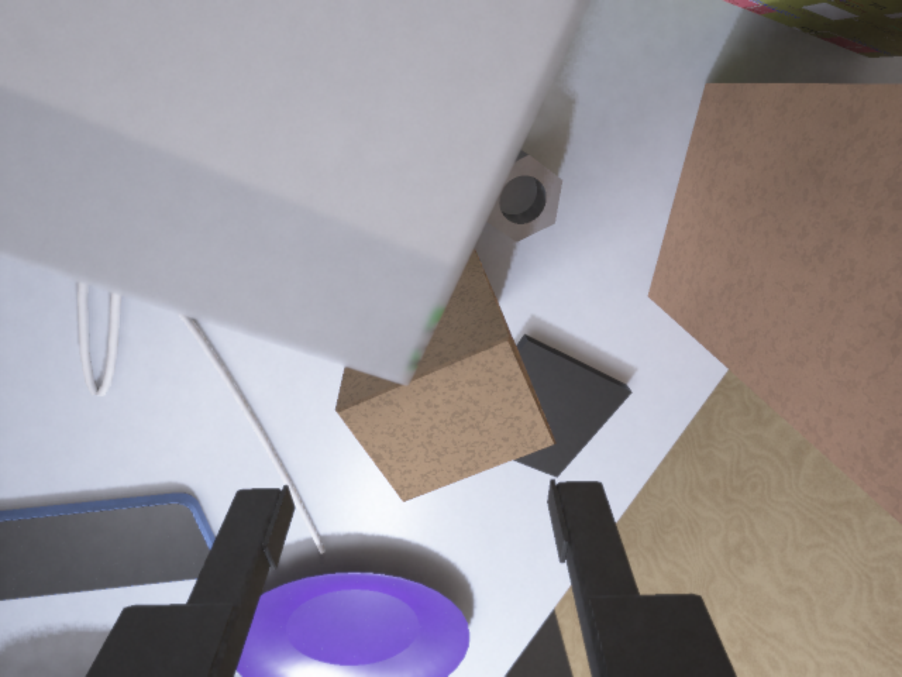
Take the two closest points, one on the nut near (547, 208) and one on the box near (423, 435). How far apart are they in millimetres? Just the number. 10
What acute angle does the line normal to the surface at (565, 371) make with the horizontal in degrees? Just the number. 90
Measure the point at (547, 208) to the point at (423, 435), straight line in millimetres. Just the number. 117
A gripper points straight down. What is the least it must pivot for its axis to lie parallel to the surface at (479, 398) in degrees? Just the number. 90
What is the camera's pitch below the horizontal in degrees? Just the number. 61
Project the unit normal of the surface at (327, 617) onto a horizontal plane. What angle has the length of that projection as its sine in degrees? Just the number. 0
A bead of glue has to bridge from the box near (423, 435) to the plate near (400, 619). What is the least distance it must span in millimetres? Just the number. 167
